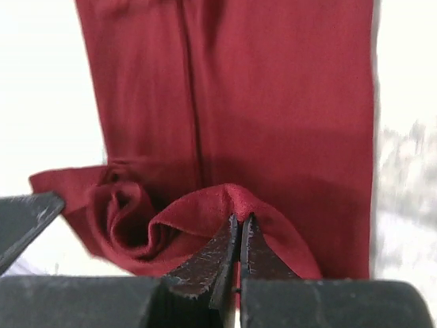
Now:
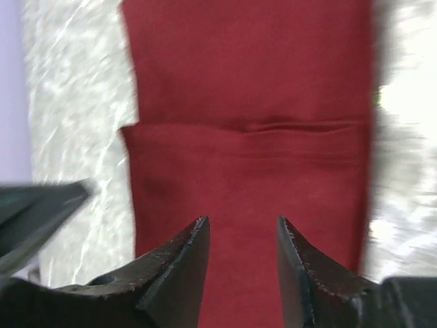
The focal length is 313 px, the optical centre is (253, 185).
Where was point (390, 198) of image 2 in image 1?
out of view
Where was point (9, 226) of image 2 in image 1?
out of view
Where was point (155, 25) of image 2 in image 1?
out of view
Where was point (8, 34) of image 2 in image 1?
out of view
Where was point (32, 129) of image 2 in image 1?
out of view
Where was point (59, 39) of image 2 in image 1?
out of view
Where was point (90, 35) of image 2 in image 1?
out of view
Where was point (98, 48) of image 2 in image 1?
out of view
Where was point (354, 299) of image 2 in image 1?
on the gripper
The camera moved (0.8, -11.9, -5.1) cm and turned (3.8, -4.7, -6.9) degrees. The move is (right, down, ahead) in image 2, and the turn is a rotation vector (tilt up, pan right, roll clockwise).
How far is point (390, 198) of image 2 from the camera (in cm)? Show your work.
Same point in image 1: out of view, so can't triangulate
Estimated depth ≈ 19.1 cm
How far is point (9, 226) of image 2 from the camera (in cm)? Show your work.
Same point in image 1: out of view, so can't triangulate
Estimated depth ≈ 22.3 cm
